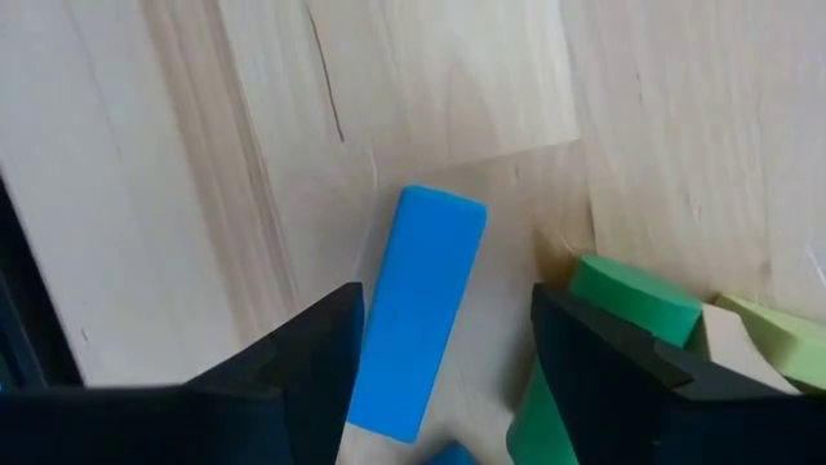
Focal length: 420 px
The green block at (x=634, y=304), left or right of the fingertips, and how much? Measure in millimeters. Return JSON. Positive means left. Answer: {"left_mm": -43}
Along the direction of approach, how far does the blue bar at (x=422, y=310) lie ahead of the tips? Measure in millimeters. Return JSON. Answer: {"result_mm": 8}
